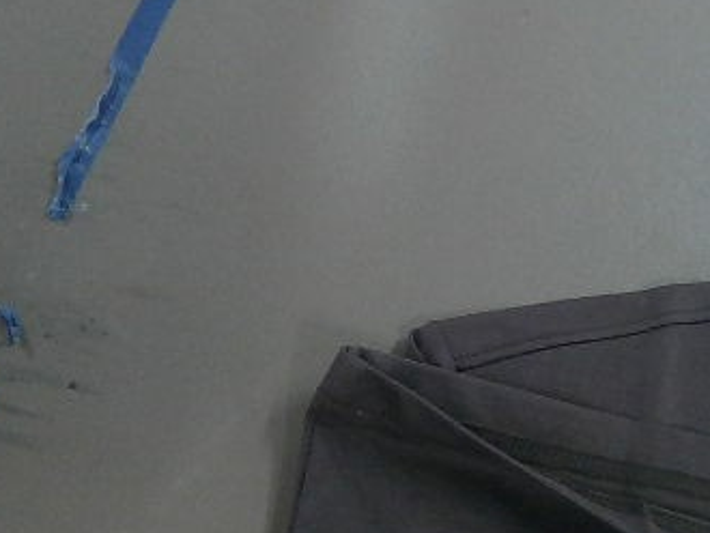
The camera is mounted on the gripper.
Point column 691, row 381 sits 32.6 cm from the camera.
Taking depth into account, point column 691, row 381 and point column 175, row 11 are 21.5 cm apart.
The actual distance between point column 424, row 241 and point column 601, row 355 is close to 7.0 cm.
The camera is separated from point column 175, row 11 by 35.2 cm.
